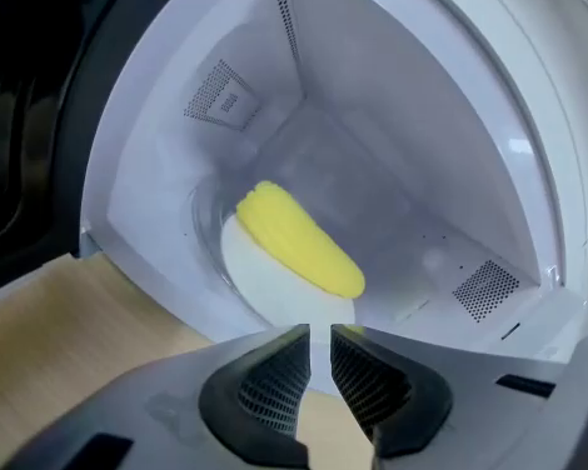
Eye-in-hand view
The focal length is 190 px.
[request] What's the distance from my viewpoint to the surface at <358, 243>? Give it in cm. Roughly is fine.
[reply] 31 cm
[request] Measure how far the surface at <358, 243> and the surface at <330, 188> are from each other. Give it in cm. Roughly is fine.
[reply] 11 cm
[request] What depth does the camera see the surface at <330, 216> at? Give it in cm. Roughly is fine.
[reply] 31 cm
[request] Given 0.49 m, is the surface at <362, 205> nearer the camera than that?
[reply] Yep
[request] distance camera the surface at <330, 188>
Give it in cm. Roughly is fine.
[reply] 31 cm
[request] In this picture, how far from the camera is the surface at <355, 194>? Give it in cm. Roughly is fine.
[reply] 31 cm
